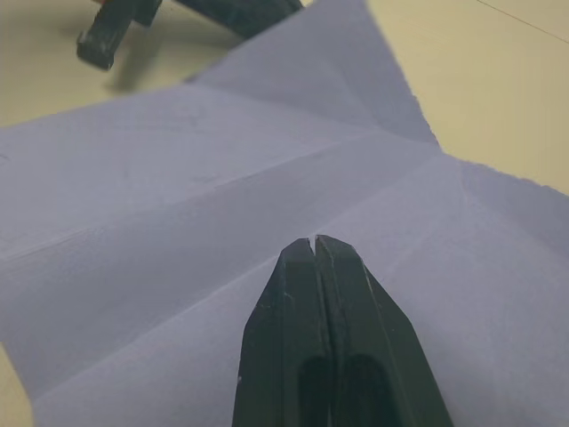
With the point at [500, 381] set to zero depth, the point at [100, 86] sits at 5.9 centimetres.
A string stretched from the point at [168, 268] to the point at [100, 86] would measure 9.4 centimetres.
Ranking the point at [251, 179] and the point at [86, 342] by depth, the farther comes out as the point at [251, 179].
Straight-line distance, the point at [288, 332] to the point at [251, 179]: 6.6 centimetres.
